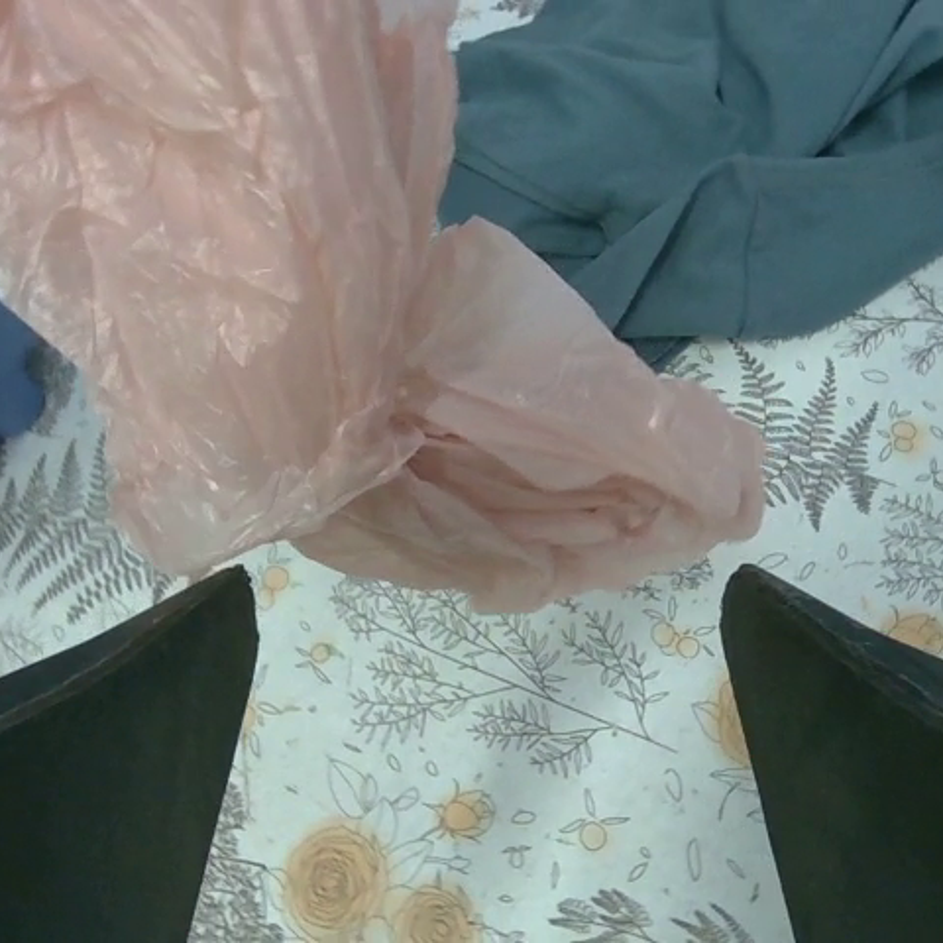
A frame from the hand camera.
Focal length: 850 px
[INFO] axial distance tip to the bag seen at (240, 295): 1.5 centimeters.
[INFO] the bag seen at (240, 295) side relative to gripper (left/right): Left.
